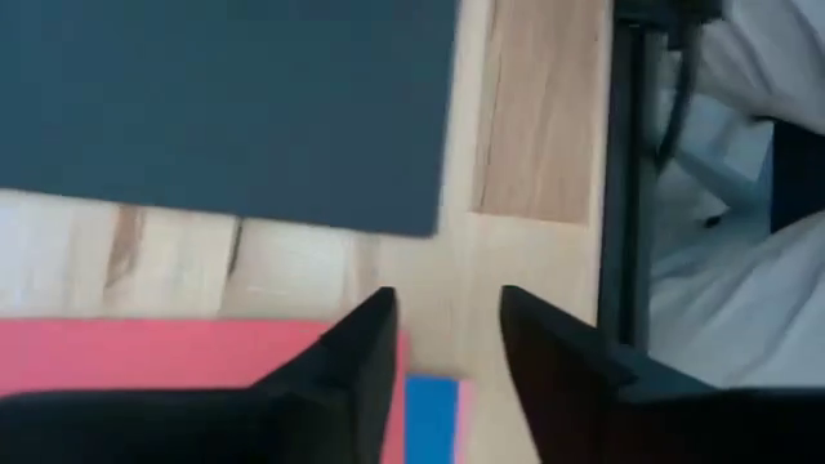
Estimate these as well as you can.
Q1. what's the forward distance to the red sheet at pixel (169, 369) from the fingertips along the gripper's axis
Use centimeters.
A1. 2.6 centimeters.

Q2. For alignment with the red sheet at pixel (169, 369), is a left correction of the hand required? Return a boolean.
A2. True

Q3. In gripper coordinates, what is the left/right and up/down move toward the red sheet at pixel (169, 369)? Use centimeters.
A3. Left 9.8 centimeters, down 4.0 centimeters.

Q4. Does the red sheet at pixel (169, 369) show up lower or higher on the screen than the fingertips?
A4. Lower.

